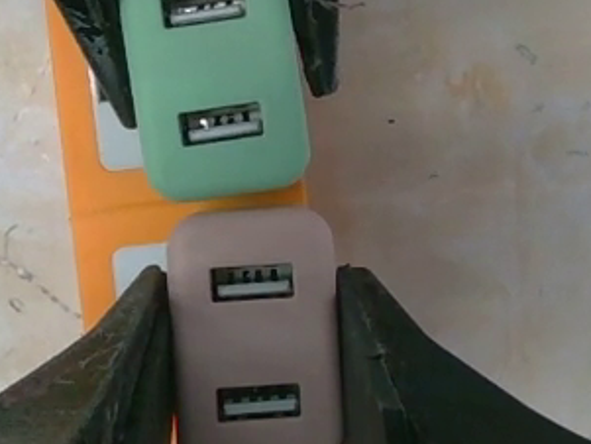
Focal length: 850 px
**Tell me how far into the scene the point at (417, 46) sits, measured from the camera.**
about 20.3 cm

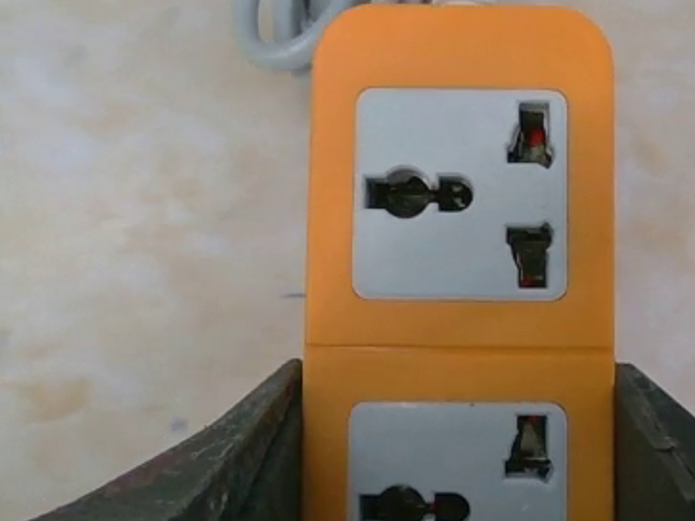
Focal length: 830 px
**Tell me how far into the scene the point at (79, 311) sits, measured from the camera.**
about 27.9 cm

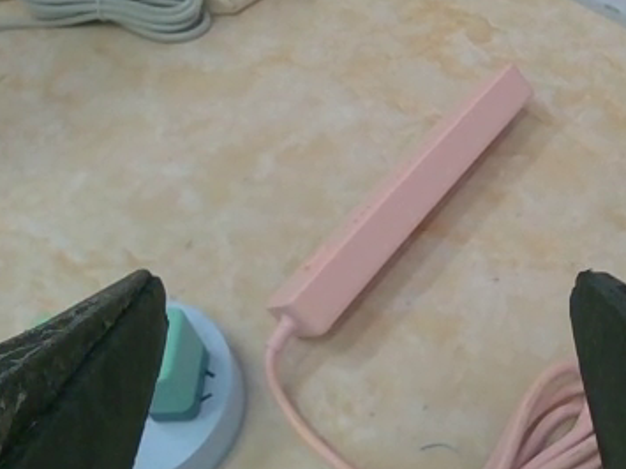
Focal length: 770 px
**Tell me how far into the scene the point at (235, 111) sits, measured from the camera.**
about 58.0 cm

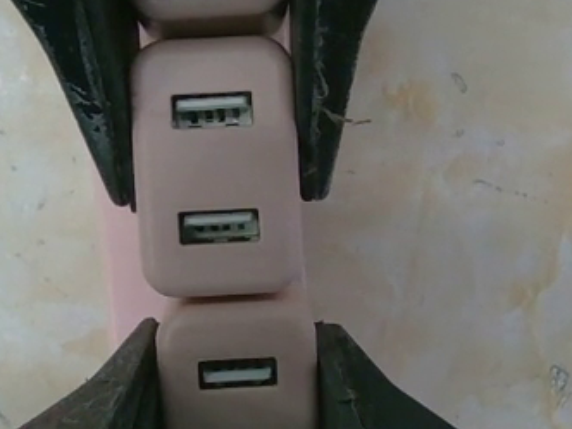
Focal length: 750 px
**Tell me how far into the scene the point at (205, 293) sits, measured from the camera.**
about 11.7 cm

